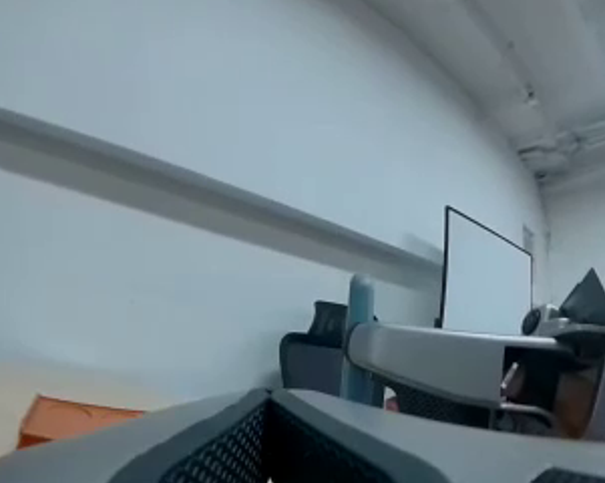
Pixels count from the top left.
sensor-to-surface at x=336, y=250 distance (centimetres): 145
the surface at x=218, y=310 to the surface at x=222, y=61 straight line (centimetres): 98
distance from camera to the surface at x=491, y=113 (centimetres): 260
